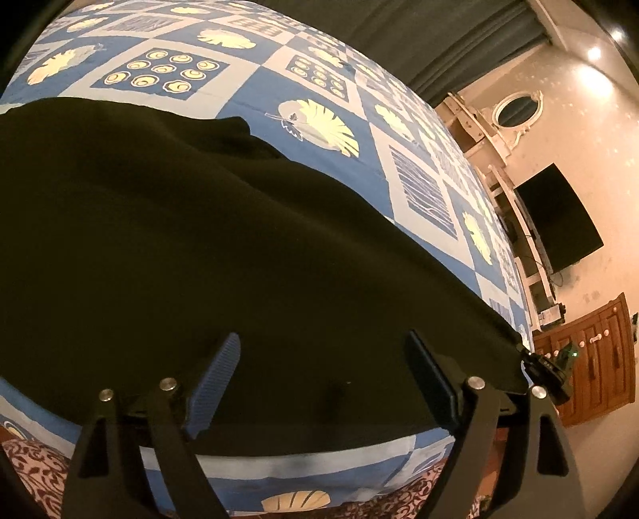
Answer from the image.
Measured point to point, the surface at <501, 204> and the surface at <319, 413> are 2145 mm apart.
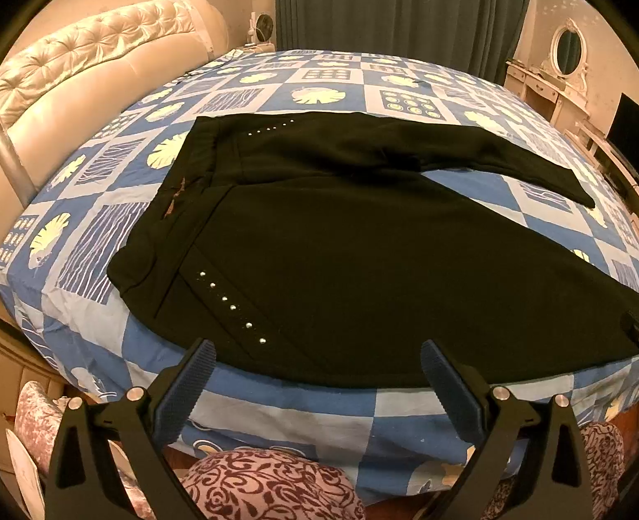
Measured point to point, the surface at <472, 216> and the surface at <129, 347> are 372 mm apart.
